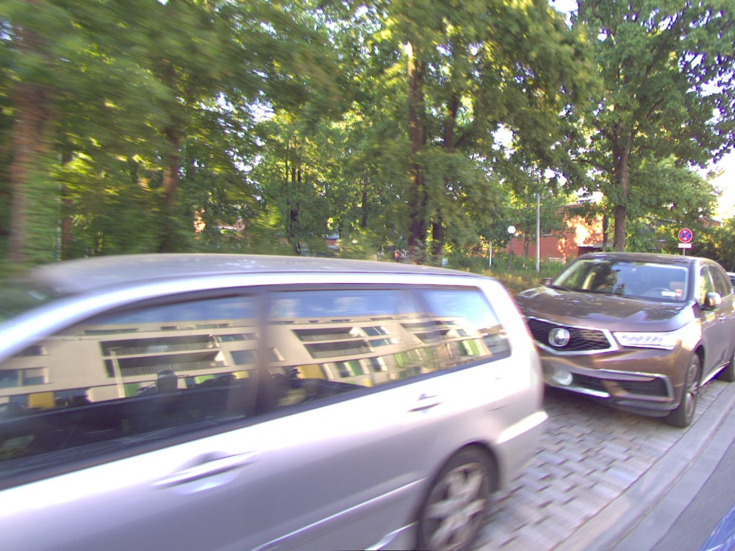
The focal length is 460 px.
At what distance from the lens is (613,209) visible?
14741mm

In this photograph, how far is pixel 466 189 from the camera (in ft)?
27.4

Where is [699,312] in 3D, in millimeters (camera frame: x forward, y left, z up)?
(4571, -3432, -361)

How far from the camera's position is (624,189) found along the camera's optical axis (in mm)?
13301

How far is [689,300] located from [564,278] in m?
1.51

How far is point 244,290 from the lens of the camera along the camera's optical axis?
5.63 ft

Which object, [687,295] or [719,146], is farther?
[719,146]

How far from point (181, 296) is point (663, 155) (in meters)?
18.6

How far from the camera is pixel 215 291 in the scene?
5.34 ft

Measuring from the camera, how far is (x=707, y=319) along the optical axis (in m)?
4.46

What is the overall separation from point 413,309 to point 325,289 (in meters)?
1.48

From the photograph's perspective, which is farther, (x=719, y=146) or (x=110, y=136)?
(x=719, y=146)

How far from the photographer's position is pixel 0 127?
7.87 m

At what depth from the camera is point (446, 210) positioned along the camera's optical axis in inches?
317

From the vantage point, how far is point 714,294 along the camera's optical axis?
474 centimetres

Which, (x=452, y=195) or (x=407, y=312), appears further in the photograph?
(x=452, y=195)

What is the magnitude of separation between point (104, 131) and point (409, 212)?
5.62 m

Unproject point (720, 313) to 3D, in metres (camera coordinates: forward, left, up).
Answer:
(4.90, -3.92, -0.40)

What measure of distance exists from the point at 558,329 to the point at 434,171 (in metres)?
3.97

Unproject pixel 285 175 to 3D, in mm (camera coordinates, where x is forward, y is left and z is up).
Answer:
(23213, 4107, 4887)

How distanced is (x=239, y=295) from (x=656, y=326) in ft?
12.9

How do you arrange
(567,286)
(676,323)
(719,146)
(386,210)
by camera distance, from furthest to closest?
(719,146) → (386,210) → (567,286) → (676,323)

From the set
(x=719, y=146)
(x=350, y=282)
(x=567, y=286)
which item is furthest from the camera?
(x=719, y=146)
